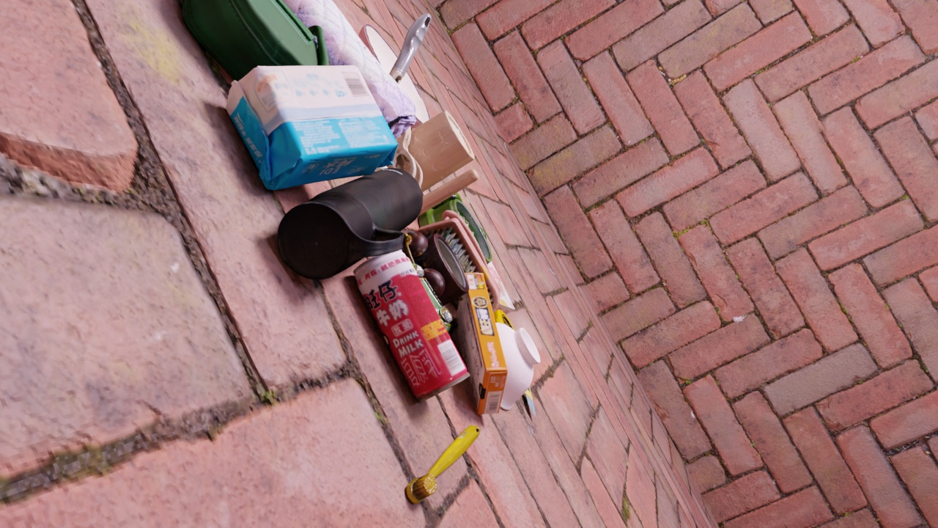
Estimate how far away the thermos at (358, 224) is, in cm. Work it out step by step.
Opposite edges: (279, 253), (422, 196)
Actual size across the line of sight ~ 14.0 cm
Size in pixels = sqrt((422 - 279)**2 + (253 - 196)**2) = 154 px
Focal length ~ 670 px
Depth = focal length * actual size / size in pixels = 670 * 14.0 / 154 = 60.9 cm
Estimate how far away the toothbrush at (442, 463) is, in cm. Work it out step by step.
Opposite edges: (408, 500), (480, 430)
Actual size across the line of sight ~ 8.7 cm
Size in pixels = sqrt((480 - 408)**2 + (500 - 430)**2) = 100 px
Depth = focal length * actual size / size in pixels = 670 * 8.7 / 100 = 58.3 cm
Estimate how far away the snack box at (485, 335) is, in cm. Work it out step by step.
Opposite edges: (472, 272), (489, 414)
Actual size across the line of sight ~ 16.1 cm
Size in pixels = sqrt((489 - 472)**2 + (414 - 272)**2) = 143 px
Depth = focal length * actual size / size in pixels = 670 * 16.1 / 143 = 75.4 cm
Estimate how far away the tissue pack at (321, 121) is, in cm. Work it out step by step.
Opposite edges: (235, 127), (390, 128)
Actual size across the line of sight ~ 13.3 cm
Size in pixels = sqrt((390 - 235)**2 + (128 - 127)**2) = 155 px
Depth = focal length * actual size / size in pixels = 670 * 13.3 / 155 = 57.5 cm
